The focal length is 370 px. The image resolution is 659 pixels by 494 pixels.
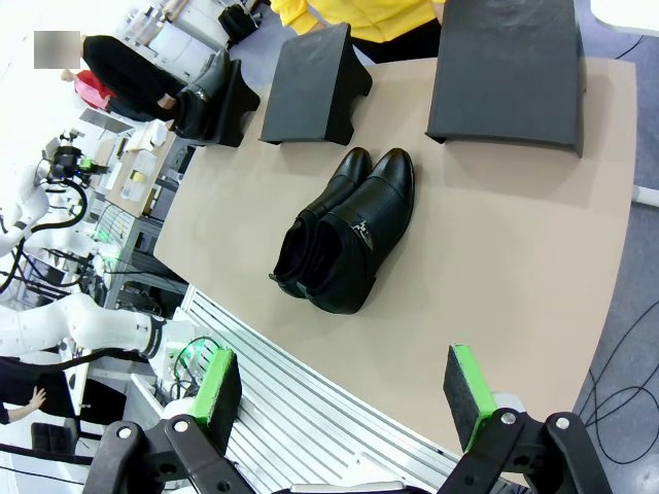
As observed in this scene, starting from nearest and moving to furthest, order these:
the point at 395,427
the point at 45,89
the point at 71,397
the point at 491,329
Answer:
the point at 491,329 < the point at 395,427 < the point at 71,397 < the point at 45,89

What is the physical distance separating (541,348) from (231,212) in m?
0.735

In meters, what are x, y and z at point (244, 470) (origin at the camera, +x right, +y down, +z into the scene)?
(-0.212, 0.531, 0.792)

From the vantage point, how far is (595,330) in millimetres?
338

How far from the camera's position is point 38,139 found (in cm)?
331.5

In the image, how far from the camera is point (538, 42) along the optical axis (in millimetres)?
379

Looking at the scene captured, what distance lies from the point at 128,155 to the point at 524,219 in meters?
2.615

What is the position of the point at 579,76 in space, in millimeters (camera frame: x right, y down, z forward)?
(311, -223, 358)

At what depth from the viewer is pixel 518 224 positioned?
0.438 metres

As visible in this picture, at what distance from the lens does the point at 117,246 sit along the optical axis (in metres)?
1.963

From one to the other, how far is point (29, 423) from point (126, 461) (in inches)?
148.61

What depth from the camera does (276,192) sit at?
0.787 m

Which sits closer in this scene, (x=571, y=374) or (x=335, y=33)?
(x=571, y=374)

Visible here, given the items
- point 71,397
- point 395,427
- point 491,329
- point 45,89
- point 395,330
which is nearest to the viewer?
point 491,329

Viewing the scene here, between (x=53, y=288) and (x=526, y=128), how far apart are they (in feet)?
9.973

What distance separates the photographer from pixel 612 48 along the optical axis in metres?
1.113

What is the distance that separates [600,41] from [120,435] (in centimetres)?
193.1

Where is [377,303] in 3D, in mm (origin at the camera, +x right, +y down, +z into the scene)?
(68, 72, 542)

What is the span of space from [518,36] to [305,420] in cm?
78.0

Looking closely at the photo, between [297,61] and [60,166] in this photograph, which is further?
[60,166]

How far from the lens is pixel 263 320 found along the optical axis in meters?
0.690

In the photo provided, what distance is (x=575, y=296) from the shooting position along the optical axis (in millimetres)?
366

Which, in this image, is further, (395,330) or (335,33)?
(335,33)
